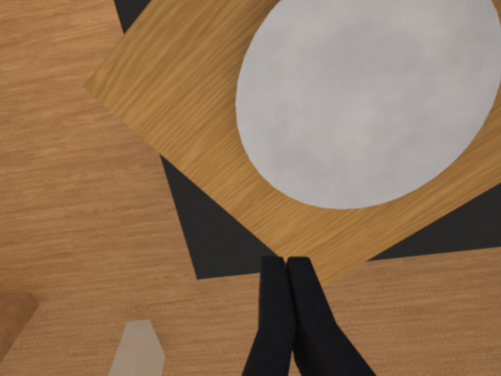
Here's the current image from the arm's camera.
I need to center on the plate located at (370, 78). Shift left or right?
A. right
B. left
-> A
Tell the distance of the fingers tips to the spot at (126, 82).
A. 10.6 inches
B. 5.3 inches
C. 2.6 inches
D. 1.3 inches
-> A
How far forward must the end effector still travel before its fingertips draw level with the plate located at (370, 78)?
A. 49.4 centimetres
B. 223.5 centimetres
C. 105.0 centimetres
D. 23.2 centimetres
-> D
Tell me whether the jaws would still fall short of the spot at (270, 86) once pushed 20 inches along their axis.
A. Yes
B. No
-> B
